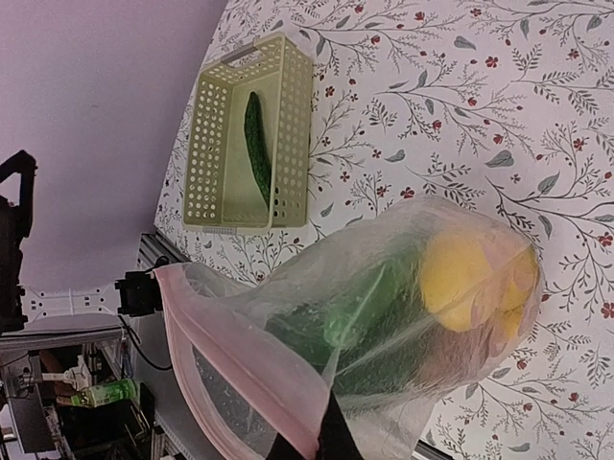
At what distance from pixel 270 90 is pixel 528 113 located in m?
0.403

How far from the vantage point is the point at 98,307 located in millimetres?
496

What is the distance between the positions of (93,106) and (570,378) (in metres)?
0.919

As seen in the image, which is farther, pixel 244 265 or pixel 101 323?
pixel 101 323

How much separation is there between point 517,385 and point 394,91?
395 millimetres

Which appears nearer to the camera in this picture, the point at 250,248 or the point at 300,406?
the point at 300,406

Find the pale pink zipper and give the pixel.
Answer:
(241, 350)

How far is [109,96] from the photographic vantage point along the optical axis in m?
0.584

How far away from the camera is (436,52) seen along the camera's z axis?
360mm

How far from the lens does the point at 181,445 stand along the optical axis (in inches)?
27.17

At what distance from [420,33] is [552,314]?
0.386 m

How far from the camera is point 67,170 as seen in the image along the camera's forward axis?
571mm

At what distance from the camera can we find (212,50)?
64.8cm

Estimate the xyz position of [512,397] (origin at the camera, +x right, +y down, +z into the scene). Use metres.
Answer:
(0.235, 0.194, 0.291)

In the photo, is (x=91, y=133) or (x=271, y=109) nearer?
(x=271, y=109)

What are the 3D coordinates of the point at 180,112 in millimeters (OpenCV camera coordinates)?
(-316, -288, 736)

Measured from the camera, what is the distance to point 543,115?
0.935 ft

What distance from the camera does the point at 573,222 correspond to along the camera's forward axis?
0.268m
